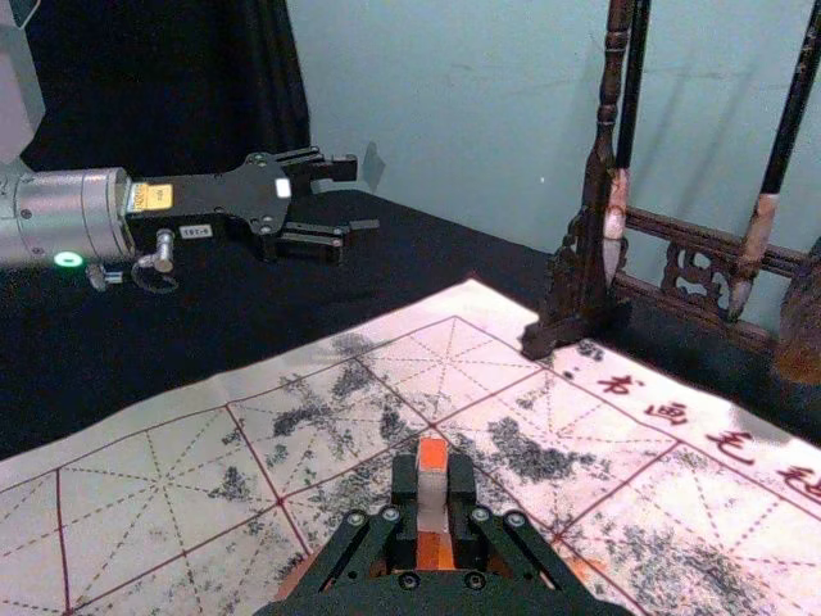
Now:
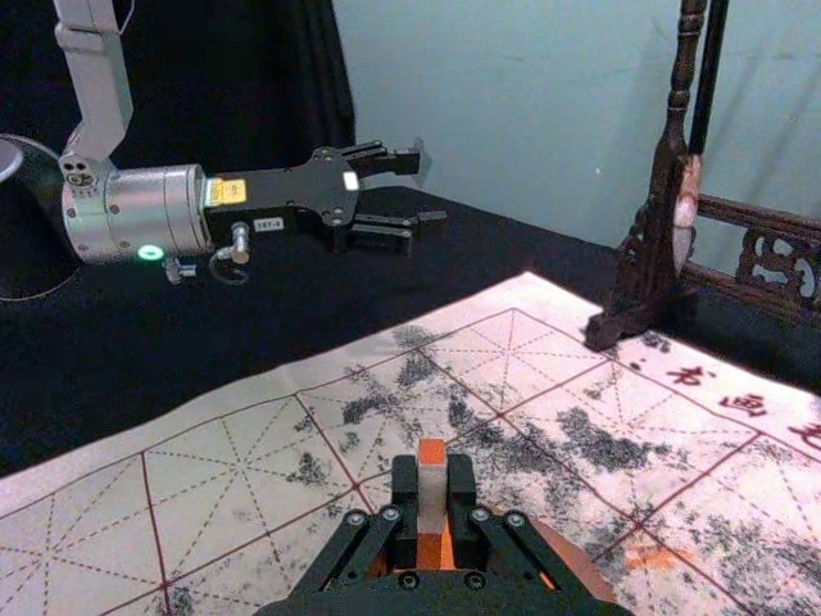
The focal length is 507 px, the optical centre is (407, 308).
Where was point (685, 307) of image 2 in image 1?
[618, 316]
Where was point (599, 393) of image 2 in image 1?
[531, 402]
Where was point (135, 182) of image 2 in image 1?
[49, 186]
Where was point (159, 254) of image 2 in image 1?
[78, 261]
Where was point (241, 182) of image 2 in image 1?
[168, 188]
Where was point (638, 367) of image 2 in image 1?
[570, 376]
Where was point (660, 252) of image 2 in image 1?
[592, 262]
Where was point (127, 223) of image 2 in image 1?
[40, 229]
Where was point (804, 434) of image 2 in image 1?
[720, 442]
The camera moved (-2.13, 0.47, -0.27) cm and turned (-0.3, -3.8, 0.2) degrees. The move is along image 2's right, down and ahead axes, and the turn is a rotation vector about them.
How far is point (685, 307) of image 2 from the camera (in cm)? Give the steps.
In image 1: (618, 316)
Lens distortion: small
With the camera's turn undone = (618, 316) rotated by (0.3, 3.8, -0.2) degrees = (659, 313)
Shift in x = 659 - 685 = -26 px
Pixels from centre = 659 - 407 = 252 px
Depth = (focal length * move right - pixels from centre * move ahead) / shift = (507 * (-2.13) - 252 * (-0.27)) / (-26) = (-1079.91 - (-68.04)) / (-26) = -1011.87 / (-26) = 38.9 cm
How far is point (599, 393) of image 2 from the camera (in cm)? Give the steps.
In image 1: (531, 402)
Lens distortion: small
With the camera's turn undone = (531, 402) rotated by (0.3, 3.8, -0.2) degrees = (567, 400)
Shift in x = 567 - 599 = -32 px
Pixels from centre = 567 - 407 = 160 px
Depth = (focal length * move right - pixels from centre * move ahead) / shift = (507 * (-2.13) - 160 * (-0.27)) / (-32) = (-1079.91 - (-43.2)) / (-32) = -1036.71 / (-32) = 32.4 cm
